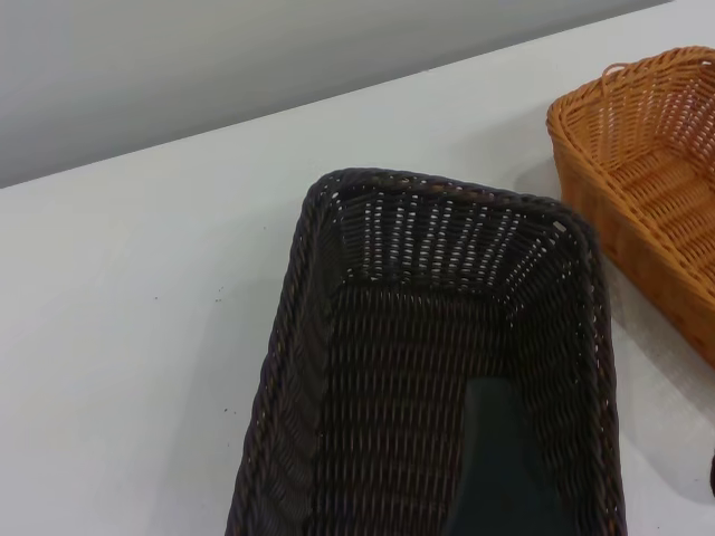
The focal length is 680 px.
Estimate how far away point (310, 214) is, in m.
0.46
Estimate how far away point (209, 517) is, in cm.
44.8
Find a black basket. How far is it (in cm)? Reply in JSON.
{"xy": [425, 335], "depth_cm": 51.6}
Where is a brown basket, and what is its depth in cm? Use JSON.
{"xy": [659, 179], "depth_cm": 63.5}
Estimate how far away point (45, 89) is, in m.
0.63
